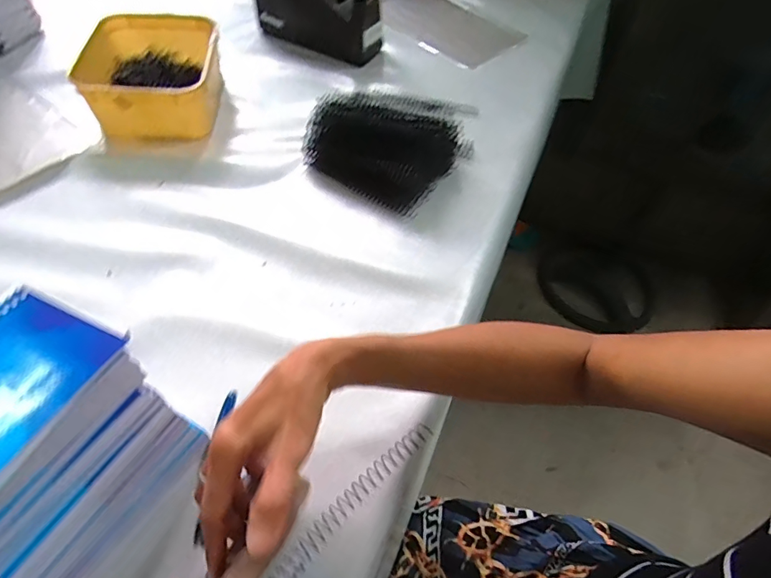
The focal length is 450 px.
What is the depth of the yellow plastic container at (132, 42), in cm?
59.6
